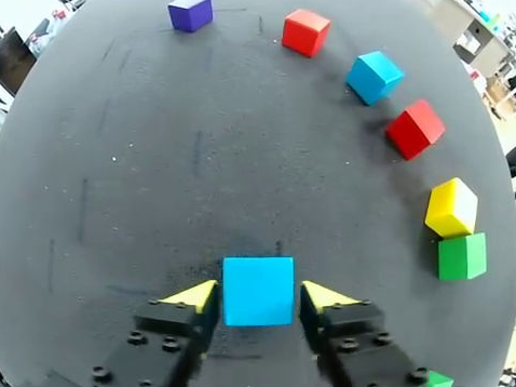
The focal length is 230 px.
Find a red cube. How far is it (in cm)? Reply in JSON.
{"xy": [304, 34], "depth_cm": 14.5}
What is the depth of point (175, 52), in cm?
16.1
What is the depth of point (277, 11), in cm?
18.7
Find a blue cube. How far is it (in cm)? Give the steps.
Location: (259, 284)
Edge pixels: (223, 291), (294, 291)
Apparent size = 294 - 223 = 71 px
Physical size ~ 3.0 cm
Distance from the camera = focal length * physical size / apparent size = 230 * 3.0 / 71 = 9.7 cm
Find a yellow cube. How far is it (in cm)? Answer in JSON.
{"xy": [453, 204], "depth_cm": 10.7}
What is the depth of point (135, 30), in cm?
17.2
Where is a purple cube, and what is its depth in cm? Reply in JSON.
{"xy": [191, 10], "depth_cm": 14.4}
